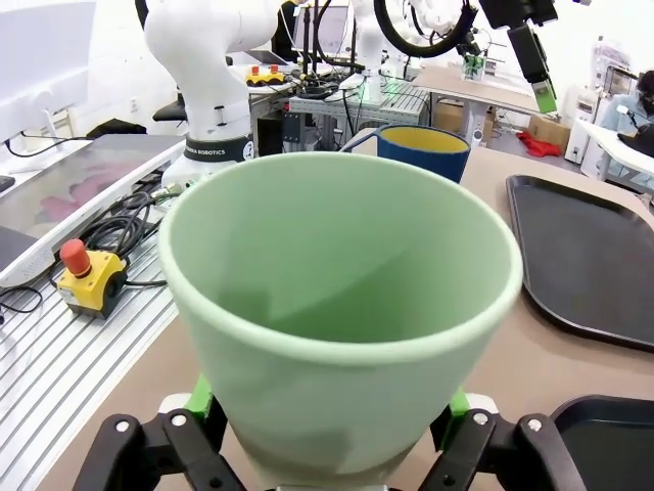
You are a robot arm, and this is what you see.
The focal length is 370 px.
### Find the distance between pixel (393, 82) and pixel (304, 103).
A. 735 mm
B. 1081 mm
A. 735 mm

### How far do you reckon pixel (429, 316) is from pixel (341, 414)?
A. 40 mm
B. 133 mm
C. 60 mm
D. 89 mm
C. 60 mm

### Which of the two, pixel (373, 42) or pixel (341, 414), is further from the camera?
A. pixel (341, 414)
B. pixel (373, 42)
B. pixel (373, 42)

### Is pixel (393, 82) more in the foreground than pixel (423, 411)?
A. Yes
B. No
B. No

